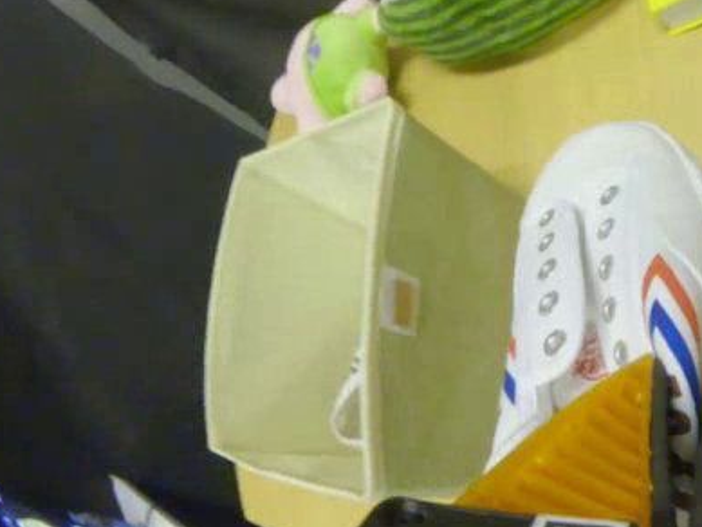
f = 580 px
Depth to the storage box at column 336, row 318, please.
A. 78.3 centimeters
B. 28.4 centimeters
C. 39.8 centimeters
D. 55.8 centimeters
D

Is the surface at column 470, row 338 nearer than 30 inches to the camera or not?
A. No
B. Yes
B

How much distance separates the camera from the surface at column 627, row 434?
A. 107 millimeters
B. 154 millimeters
A

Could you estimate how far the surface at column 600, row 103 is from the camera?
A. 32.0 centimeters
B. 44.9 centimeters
B

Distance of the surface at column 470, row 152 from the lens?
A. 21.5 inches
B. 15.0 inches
A

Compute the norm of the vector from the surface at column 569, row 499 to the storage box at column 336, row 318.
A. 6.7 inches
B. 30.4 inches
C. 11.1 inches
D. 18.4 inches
D

